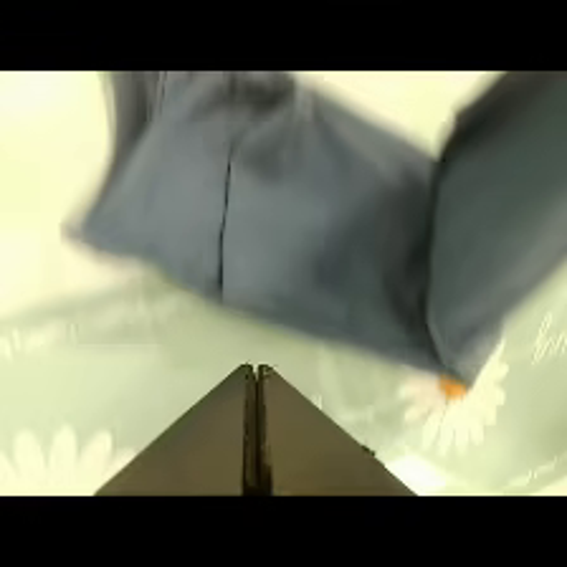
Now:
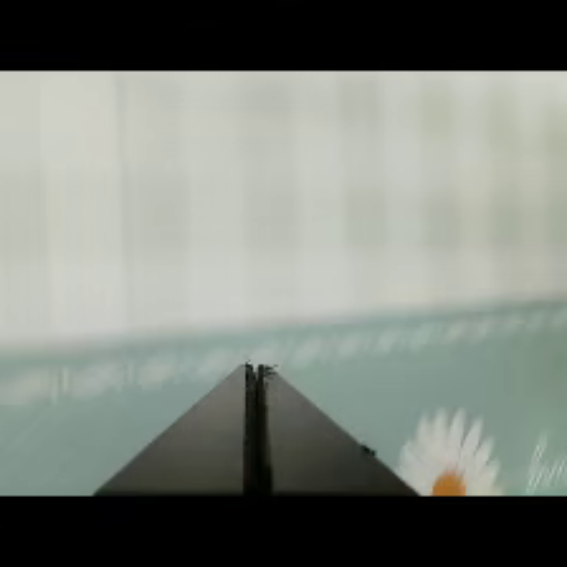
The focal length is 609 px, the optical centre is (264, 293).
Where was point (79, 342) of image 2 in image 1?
[87, 290]
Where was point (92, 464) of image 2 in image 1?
[115, 395]
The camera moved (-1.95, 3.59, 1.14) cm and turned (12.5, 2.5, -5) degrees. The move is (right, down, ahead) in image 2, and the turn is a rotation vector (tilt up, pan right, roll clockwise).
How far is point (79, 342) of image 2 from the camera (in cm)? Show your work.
Match in image 1: (87, 290)
Lens distortion: small
Corrected for the turn = (87, 290) rotated by (-12.5, -2.5, 5) degrees = (49, 408)
Parallax in y = 408 − 342 = 66 px
Pixels from centre = 408 − 293 = 115 px
Depth = (focal length × move down − pixels from centre × move ahead) ÷ parallax = (609 × 3.59 − 115 × 1.14) ÷ 66 = (2186.31 − 131.1) ÷ 66 = 2055.21 ÷ 66 = 31.1 cm
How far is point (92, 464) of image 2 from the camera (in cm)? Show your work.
Match in image 1: (115, 395)
Lens distortion: small
Corrected for the turn = (115, 395) rotated by (-12.5, -2.5, 5) degrees = (61, 525)
Parallax in y = 525 − 464 = 61 px
Pixels from centre = 525 − 293 = 232 px
Depth = (focal length × move down − pixels from centre × move ahead) ÷ parallax = (609 × 3.59 − 232 × 1.14) ÷ 61 = (2186.31 − 264.48) ÷ 61 = 1921.83 ÷ 61 = 31.5 cm
